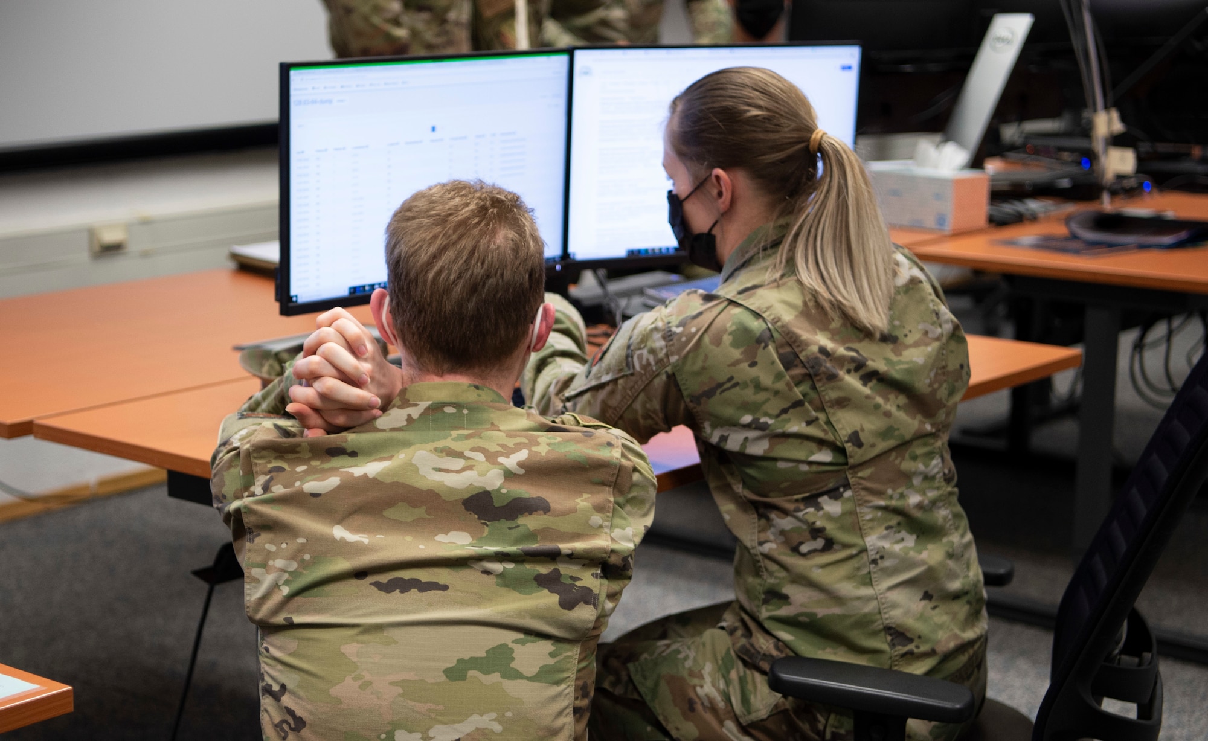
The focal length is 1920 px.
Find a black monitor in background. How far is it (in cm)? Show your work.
Location: (636, 135)
Endpoints: (566, 198), (849, 43)
Apparent size = √((849 - 566)² + (198 - 43)²) = 323 px
Actual size ≈ 54.8 cm
Depth = focal length × actual size / apparent size = 1920 × 54.8 / 323 = 325.7 cm
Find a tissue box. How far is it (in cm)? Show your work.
Location: (930, 195)
Endpoints: (872, 186), (988, 204)
Apparent size = √((988 - 872)² + (204 - 186)²) = 117 px
Actual size ≈ 26.2 cm
Depth = focal length × actual size / apparent size = 1920 × 26.2 / 117 = 429.9 cm
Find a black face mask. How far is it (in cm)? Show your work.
Location: (691, 240)
Endpoints: (671, 189), (716, 272)
Apparent size = √((716 - 671)² + (272 - 189)²) = 94 px
Actual size ≈ 13.3 cm
Depth = focal length × actual size / apparent size = 1920 × 13.3 / 94 = 271.7 cm
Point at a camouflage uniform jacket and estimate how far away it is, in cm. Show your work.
Location: (807, 459)
Endpoints: (673, 299), (977, 662)
Apparent size = √((977 - 673)² + (662 - 299)²) = 473 px
Actual size ≈ 61.8 cm
Depth = focal length × actual size / apparent size = 1920 × 61.8 / 473 = 250.9 cm
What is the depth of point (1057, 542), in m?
4.448
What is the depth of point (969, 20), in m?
4.857
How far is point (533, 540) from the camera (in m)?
2.152
